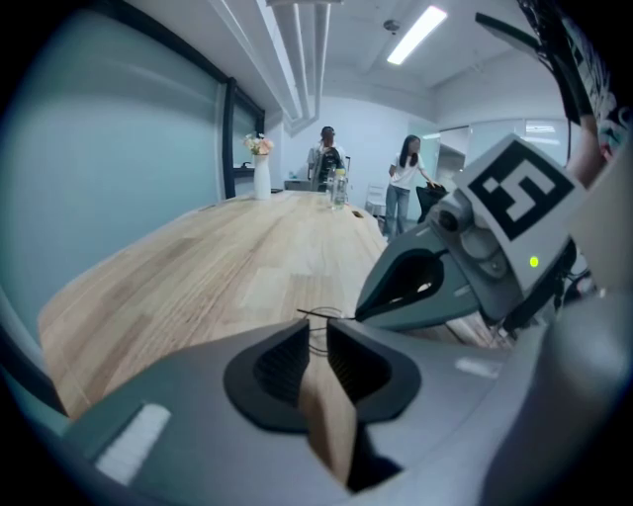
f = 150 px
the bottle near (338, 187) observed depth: 59.9 centimeters
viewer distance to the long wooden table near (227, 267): 22.9 centimeters
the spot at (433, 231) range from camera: 9.9 centimeters
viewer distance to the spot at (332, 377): 10.6 centimeters
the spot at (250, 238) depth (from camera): 33.1 centimeters
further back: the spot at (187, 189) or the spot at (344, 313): the spot at (187, 189)
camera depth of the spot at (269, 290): 19.5 centimeters
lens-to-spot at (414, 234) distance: 11.4 centimeters
